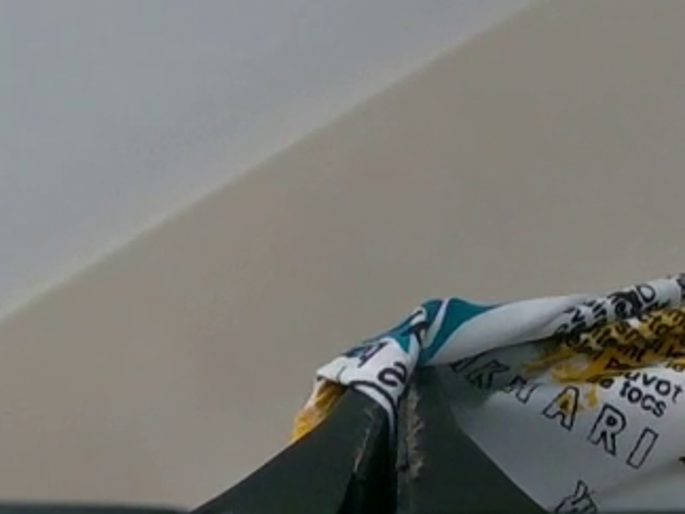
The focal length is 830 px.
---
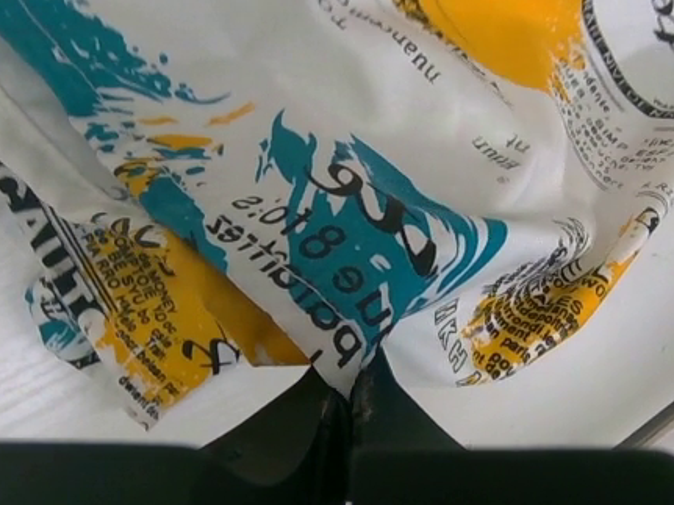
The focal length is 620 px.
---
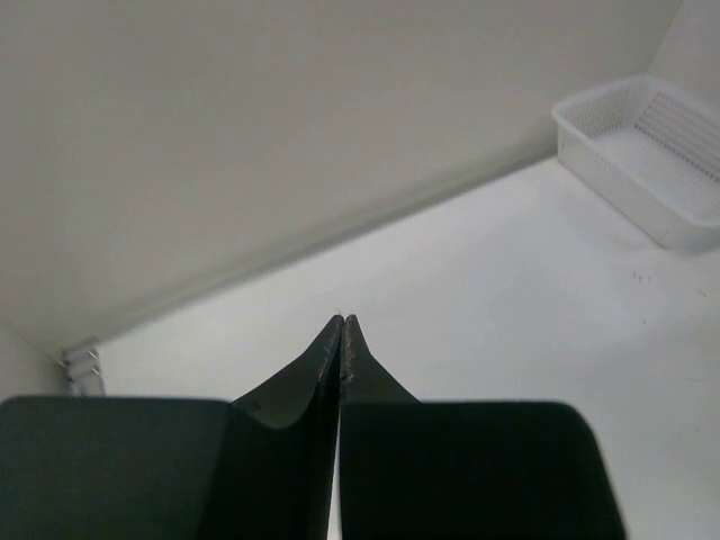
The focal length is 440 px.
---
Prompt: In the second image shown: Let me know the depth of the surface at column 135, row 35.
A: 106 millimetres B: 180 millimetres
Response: B

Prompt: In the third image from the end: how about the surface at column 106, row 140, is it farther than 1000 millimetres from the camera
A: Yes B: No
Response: B

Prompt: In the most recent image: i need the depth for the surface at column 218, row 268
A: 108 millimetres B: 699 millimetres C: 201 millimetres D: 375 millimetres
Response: B

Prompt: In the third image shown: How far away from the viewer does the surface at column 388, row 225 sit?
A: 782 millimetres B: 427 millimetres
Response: A

